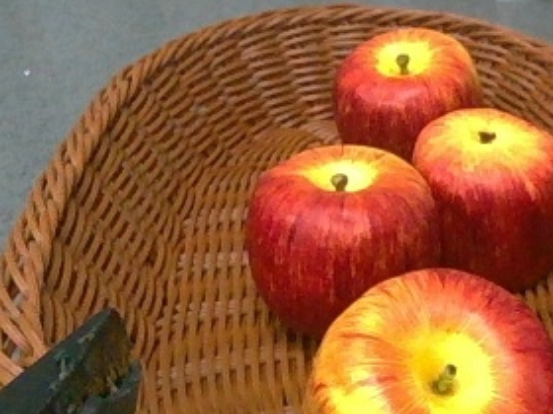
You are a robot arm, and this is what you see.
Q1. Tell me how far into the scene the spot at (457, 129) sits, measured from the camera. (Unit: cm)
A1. 31cm

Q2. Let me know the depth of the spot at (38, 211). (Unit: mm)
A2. 285mm

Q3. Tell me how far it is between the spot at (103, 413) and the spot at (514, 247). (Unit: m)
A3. 0.23m

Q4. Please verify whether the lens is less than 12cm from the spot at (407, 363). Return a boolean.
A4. False

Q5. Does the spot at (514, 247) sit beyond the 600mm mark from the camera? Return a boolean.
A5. False

